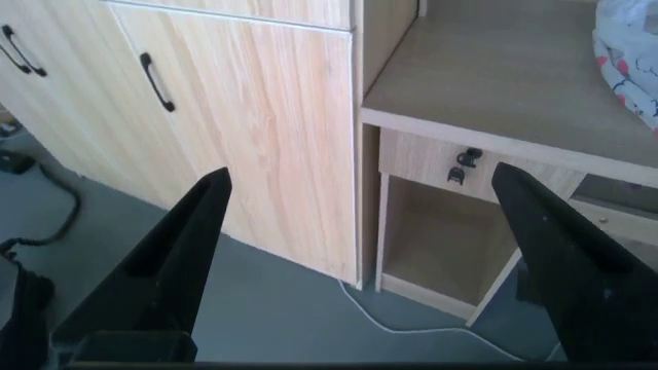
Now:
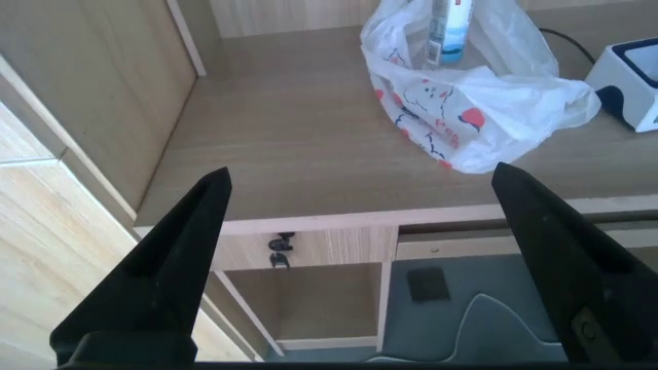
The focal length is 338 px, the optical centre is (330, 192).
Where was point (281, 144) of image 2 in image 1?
[489, 81]
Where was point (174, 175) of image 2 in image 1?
[394, 81]
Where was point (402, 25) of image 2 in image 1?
[646, 2]
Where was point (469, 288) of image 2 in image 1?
hidden
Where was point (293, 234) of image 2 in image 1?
[480, 155]
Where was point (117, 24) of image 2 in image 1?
out of view
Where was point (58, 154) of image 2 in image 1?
[351, 29]
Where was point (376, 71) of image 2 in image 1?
[606, 38]
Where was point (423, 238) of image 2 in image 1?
[596, 203]
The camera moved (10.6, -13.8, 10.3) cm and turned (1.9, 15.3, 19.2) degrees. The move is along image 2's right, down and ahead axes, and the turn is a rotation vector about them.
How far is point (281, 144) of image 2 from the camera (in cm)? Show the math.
In image 1: (489, 81)
Lens distortion: small
Corrected for the turn = (489, 81) rotated by (-1.9, -15.3, -19.2) degrees = (351, 72)
Shift in y = 72 - 144 = -72 px
Pixels from centre = 72 - 192 = -120 px
Depth = (focal length * move down - pixels from centre * move ahead) / shift = (338 * (-13.8) - (-120) * 10.3) / (-72) = (-4664.4 - (-1236)) / (-72) = -3428.4 / (-72) = 47.6 cm
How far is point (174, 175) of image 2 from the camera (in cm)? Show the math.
In image 1: (394, 81)
Lens distortion: small
Corrected for the turn = (394, 81) rotated by (-1.9, -15.3, -19.2) degrees = (267, 93)
Shift in x = 267 - 174 = 93 px
Pixels from centre = 267 - 330 = -63 px
Depth = (focal length * move right - pixels from centre * move ahead) / shift = (338 * 10.6 - (-63) * 10.3) / 93 = (3582.8 - (-648.9)) / 93 = 4231.7 / 93 = 45.5 cm
